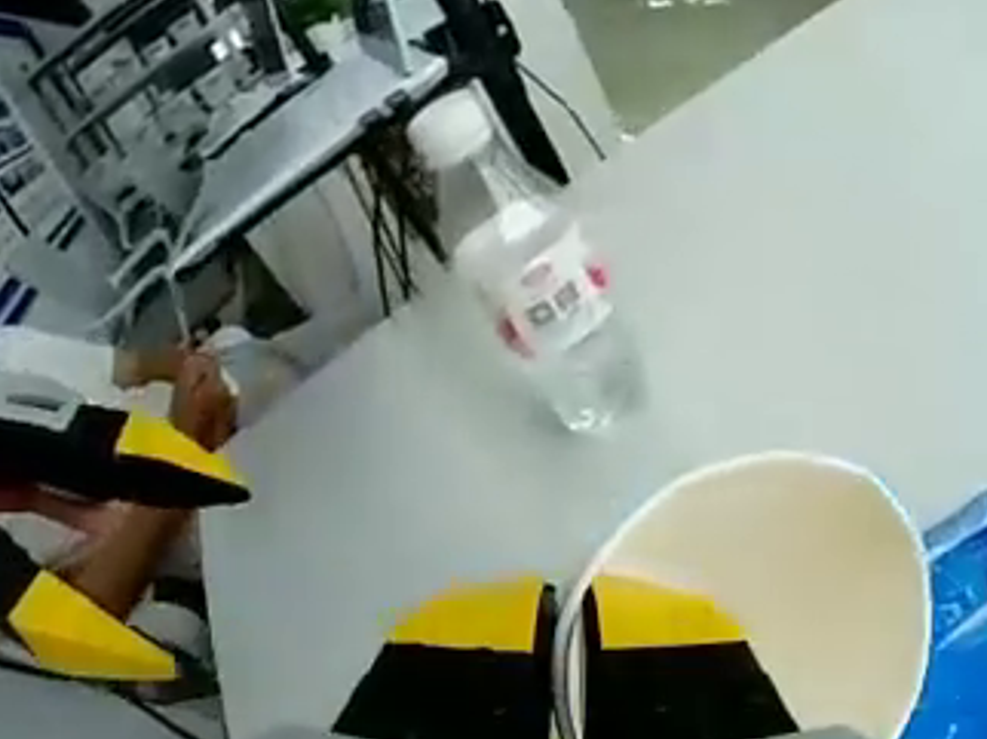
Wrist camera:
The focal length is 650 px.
Operator: Reading the objects left to right like words in a sentence, does the paper cup come after or before the bottle at 522,252?
Robot: After
Operator: Suppose someone rolled the bottle at 522,252 directly at the paper cup. Would it head toward the left or right of the photo?
Robot: Right
Operator: A robot ignoring depth compares the image sizes of the bottle at 522,252 and the paper cup. Would it underestimate or overestimate the true size of the bottle at 522,252 relative to the paper cup?
Robot: Underestimate
Operator: Would it be accurate to say the paper cup is farther from the camera than the bottle at 522,252?
Robot: No
